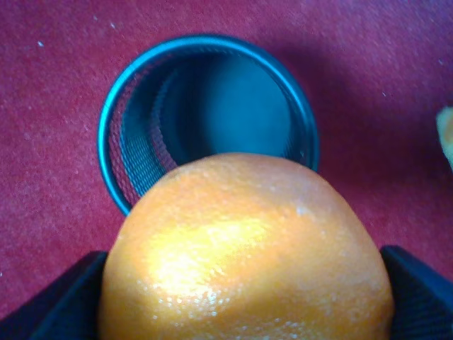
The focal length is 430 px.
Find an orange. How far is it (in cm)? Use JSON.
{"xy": [243, 247], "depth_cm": 8.1}
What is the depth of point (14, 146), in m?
0.276
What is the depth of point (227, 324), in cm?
7.8
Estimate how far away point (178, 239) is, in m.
0.083
